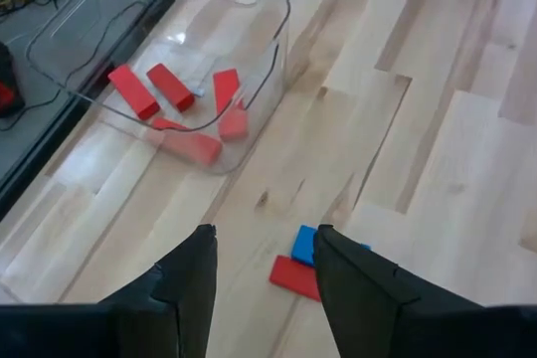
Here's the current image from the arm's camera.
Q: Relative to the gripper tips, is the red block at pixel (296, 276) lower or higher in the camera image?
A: lower
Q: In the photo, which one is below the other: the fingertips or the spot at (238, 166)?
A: the fingertips
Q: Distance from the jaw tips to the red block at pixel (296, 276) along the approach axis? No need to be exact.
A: 5 inches
